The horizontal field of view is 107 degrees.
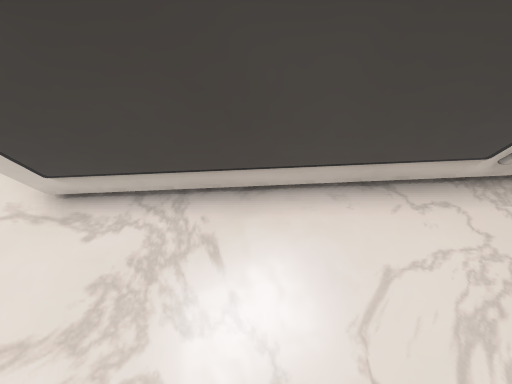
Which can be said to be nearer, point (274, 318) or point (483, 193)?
point (274, 318)

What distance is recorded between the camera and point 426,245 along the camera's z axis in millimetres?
230

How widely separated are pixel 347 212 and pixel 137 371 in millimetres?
284

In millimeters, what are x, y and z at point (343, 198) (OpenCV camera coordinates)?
(120, 9, 262)

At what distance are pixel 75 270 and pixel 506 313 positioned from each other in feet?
1.561

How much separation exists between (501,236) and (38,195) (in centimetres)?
61.8

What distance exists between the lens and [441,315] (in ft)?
0.648

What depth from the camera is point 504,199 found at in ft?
0.839

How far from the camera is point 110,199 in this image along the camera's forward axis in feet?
0.882

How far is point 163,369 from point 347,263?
21.8 centimetres

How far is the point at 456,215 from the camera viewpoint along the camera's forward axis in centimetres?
24.7

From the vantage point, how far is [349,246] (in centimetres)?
23.2

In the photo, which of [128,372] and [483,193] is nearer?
[128,372]

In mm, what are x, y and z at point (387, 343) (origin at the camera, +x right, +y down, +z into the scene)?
(130, 150, 188)

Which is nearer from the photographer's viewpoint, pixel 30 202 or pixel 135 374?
pixel 135 374

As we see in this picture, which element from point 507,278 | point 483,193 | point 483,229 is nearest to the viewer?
point 507,278

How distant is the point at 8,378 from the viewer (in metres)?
0.182

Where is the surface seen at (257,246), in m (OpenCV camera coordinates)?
(0.002, 0.067, 0.234)

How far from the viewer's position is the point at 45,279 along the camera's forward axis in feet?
0.728

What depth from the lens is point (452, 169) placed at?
0.772ft

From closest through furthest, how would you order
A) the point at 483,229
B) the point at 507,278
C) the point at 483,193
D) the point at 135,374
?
the point at 135,374
the point at 507,278
the point at 483,229
the point at 483,193

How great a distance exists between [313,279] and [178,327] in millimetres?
153

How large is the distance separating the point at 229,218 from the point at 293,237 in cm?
8.6
